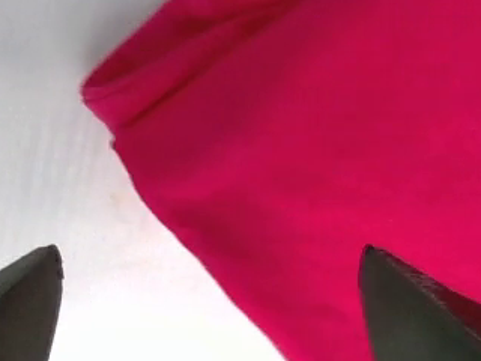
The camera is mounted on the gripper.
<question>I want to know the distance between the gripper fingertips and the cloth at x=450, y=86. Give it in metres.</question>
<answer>Roughly 0.116 m.</answer>
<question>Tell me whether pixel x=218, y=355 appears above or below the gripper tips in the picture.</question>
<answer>Below.</answer>
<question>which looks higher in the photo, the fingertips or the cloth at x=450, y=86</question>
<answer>The cloth at x=450, y=86.</answer>
